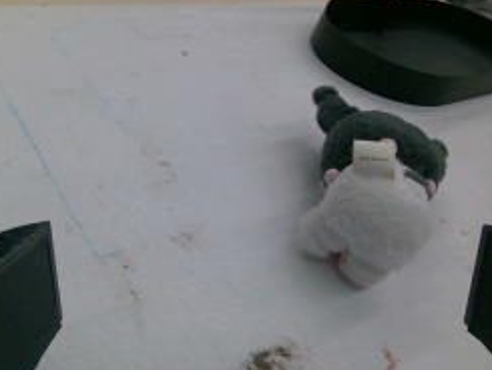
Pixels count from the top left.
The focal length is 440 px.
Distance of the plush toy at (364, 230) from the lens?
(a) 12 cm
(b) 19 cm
(b) 19 cm
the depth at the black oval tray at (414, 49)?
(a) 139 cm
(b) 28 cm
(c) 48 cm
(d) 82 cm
(c) 48 cm
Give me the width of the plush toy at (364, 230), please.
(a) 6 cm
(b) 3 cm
(a) 6 cm
